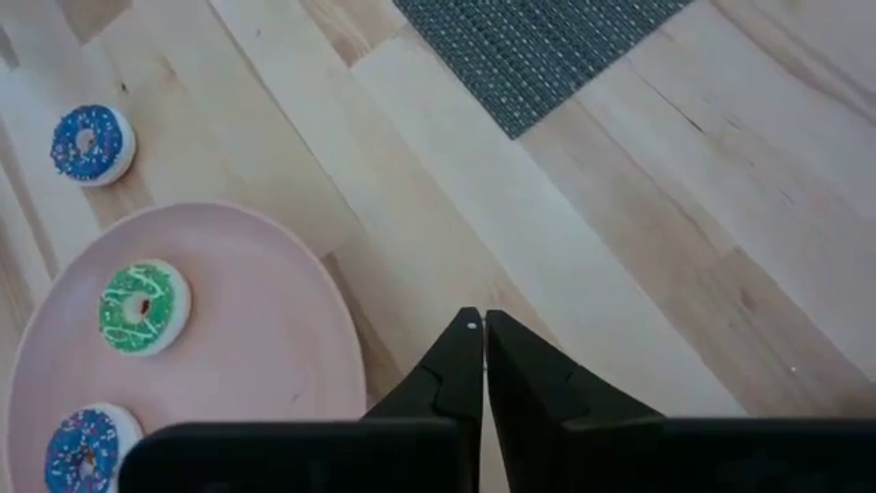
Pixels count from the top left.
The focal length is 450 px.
(1) distance the pink plate at pixel (x=260, y=363) and the green donut at pixel (x=144, y=300)
Give it in mm. Roughly is fine.
Solution: They're about 70 millimetres apart.
(2) Would you mind estimating how wide the green donut at pixel (x=144, y=300) is? Give it in mm. Roughly is fine.
Solution: About 45 millimetres, judging by the image.
